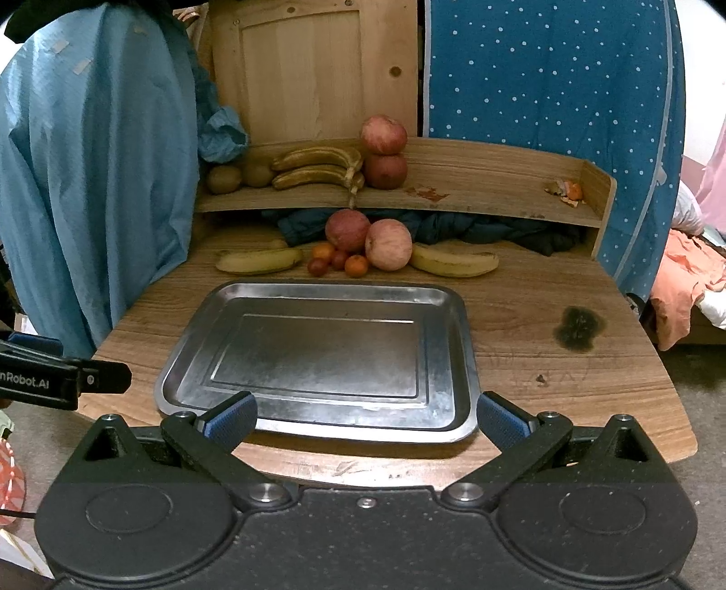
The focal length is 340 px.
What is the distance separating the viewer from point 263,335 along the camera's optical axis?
0.346 m

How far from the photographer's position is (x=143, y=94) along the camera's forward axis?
0.330 metres

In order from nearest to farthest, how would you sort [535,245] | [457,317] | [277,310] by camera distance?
[457,317] → [277,310] → [535,245]

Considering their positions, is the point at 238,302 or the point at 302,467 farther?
the point at 238,302

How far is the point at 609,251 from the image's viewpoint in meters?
0.515

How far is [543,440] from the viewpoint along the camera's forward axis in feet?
0.237

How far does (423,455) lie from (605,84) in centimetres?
58.5

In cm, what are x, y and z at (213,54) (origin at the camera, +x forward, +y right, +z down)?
(40.6, -26.8, -44.2)

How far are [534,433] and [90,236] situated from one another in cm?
47.1

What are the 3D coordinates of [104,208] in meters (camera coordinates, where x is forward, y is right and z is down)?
(0.322, -0.342, -0.135)

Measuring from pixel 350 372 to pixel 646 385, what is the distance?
12.38 inches

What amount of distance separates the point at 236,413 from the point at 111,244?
0.392 meters

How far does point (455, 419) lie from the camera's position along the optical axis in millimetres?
260

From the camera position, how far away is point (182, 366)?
0.996ft

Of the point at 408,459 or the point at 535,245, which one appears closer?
the point at 408,459

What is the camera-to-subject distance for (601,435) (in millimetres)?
68

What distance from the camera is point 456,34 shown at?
36.0cm

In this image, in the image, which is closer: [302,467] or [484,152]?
[302,467]

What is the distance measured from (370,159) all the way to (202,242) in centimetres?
30.9

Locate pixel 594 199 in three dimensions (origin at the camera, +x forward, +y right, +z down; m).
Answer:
(0.425, 0.354, -0.179)

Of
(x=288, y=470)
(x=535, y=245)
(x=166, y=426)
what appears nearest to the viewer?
(x=166, y=426)

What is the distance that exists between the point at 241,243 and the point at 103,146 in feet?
0.891

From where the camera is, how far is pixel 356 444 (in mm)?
250
